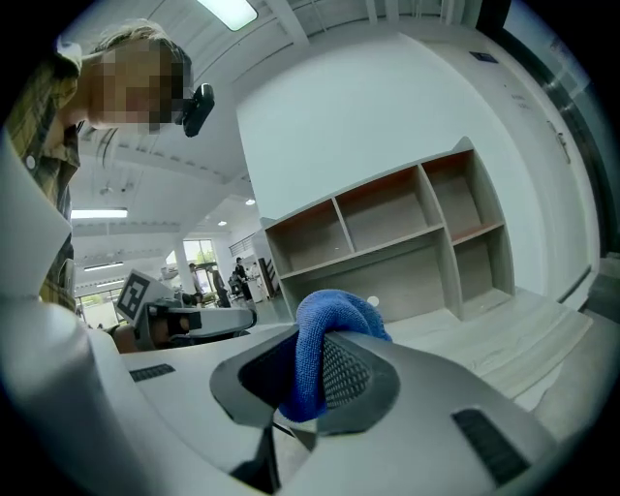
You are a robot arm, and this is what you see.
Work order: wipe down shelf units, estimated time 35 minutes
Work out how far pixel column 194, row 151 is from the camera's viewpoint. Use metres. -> 1.450
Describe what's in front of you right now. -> A blue cloth is pinched between my gripper's jaws in front of an empty shelf unit, with a person in a plaid shirt on the left and a bright room behind.
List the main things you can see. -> Cloth, gripper jaws, shelf unit, person, ceiling lights
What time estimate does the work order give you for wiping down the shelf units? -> The work order estimates 35 minutes.
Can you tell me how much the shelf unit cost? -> I can't tell what the shelf unit cost from this view.
